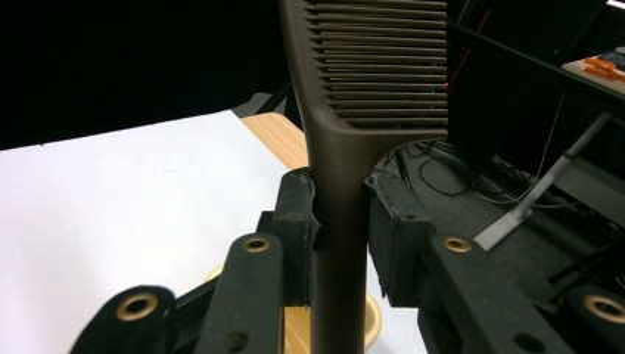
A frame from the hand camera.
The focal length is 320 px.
the spot at (x=468, y=74) observed depth (centimetres): 163.4
greater camera distance (the spot at (x=600, y=126), the comb near (x=341, y=148)): spot at (x=600, y=126)
range the spot at (x=468, y=74) to the comb near (x=341, y=148) (centimetres): 180.8
